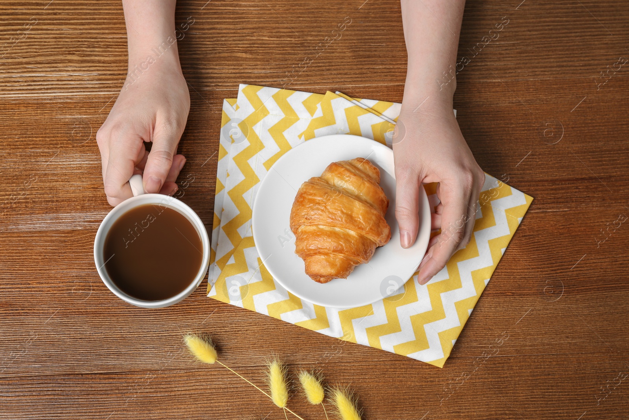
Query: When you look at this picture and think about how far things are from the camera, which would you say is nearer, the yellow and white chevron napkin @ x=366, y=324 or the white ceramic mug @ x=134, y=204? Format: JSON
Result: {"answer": "white ceramic mug"}
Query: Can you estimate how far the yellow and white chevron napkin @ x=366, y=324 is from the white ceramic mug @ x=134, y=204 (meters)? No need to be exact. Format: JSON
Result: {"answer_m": 0.24}
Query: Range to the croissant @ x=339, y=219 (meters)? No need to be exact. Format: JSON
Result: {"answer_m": 0.38}
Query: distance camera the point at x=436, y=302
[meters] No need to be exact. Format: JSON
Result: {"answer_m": 0.43}
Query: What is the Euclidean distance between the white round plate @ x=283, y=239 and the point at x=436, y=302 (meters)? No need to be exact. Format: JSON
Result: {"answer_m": 0.16}
